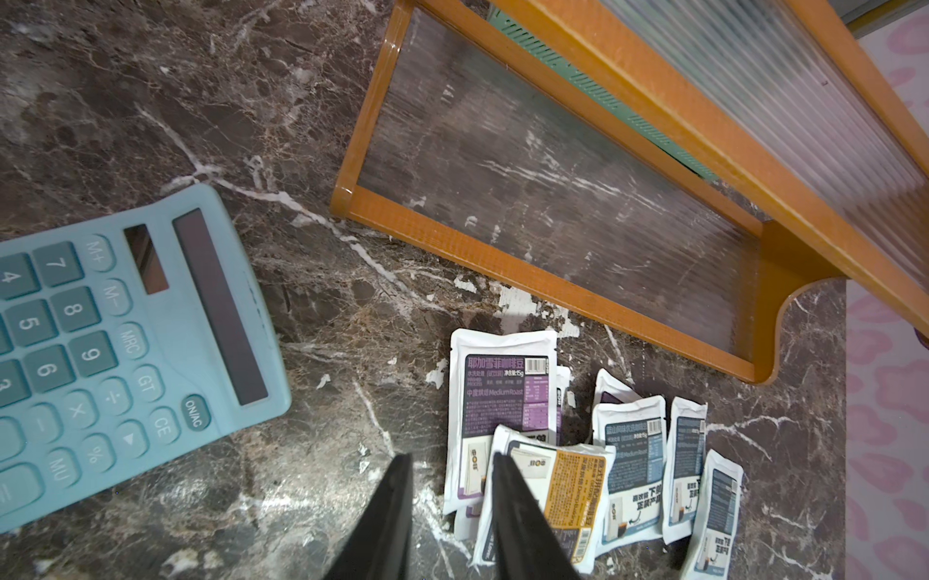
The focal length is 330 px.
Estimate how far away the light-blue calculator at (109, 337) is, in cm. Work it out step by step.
True size ≈ 11.8 cm
Opposite edges: (76, 224), (148, 469)
Size in the image = √((148 - 76)² + (469 - 224)²) = 255 px
Depth = focal length × true size / size in the image = 330 × 11.8 / 255 = 15.3 cm
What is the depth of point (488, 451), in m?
0.24
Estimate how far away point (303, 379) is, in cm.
21.0
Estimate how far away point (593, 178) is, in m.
0.33
